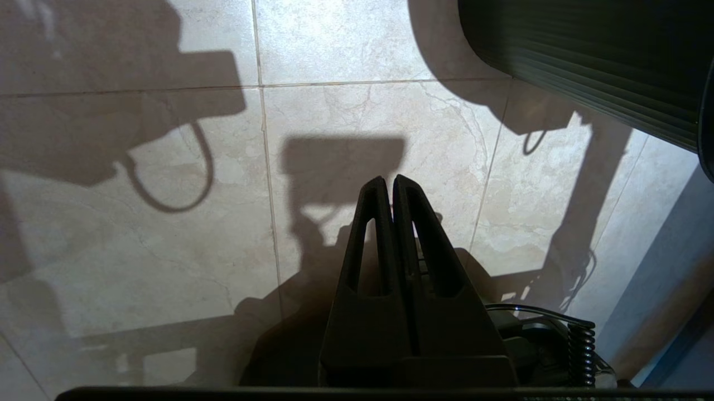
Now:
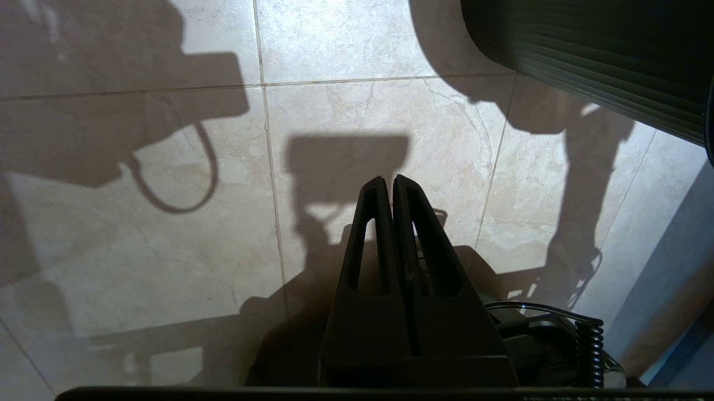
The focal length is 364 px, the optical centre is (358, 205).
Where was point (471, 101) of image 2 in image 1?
[466, 105]
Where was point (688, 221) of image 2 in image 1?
[679, 225]
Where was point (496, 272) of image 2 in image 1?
[490, 274]
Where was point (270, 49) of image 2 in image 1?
[268, 50]
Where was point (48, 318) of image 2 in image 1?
[41, 317]
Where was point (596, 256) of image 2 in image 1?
[590, 260]
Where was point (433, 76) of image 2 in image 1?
[429, 79]
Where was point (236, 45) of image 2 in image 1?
[235, 46]
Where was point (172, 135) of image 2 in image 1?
[168, 134]
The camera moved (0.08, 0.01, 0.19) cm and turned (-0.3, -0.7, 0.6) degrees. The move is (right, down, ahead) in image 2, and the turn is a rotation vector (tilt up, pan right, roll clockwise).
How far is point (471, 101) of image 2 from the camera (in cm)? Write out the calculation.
Same point in image 1: (466, 105)
Lens distortion: small
With the camera's turn undone = (466, 105) rotated by (0.3, 0.7, -0.6) degrees = (470, 101)
Disparity in x = 470 − 471 = -1 px, too small to triangulate
Estimated depth ≈ 42.6 cm
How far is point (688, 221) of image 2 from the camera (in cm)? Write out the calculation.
Same point in image 1: (679, 225)
Lens distortion: small
With the camera's turn undone = (679, 225) rotated by (0.3, 0.7, -0.6) degrees = (687, 220)
Disparity in x = 687 − 688 = -1 px, too small to triangulate
Estimated depth ≈ 70.1 cm
